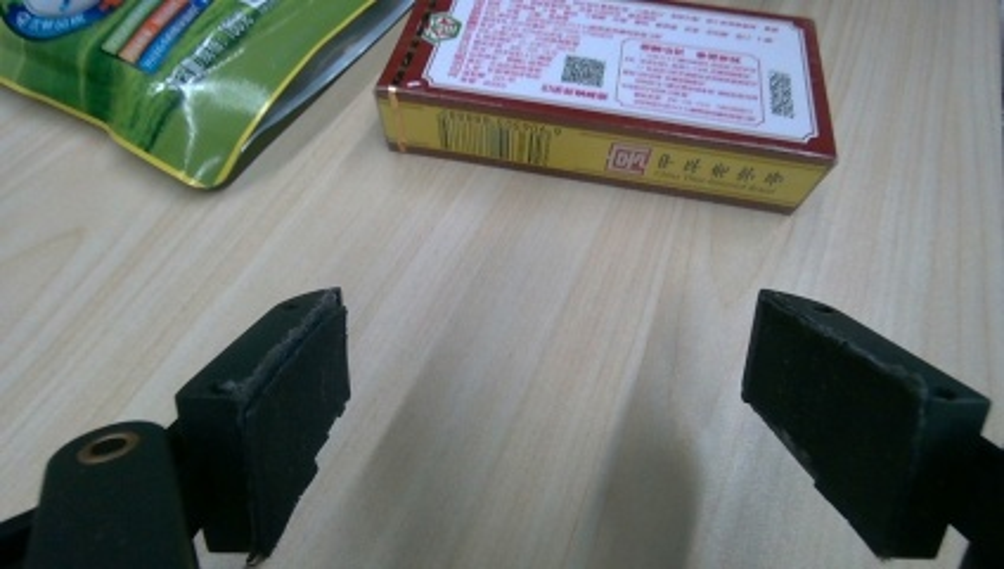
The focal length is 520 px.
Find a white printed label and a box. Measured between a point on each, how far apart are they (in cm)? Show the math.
White printed label: pixel (642, 60), depth ~ 14.2 cm
Box: pixel (649, 96), depth ~ 13.6 cm
Difference in the image plane ~ 1.2 cm
Depth difference = 14.2 - 13.6 = 0.6 cm
Total distance = sqrt(difference in the image plane**2 + depth difference**2) = sqrt(1.2**2 + 0.6**2) = 1.3 cm
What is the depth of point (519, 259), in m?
0.141
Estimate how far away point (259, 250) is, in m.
0.142
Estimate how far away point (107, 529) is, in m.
0.047
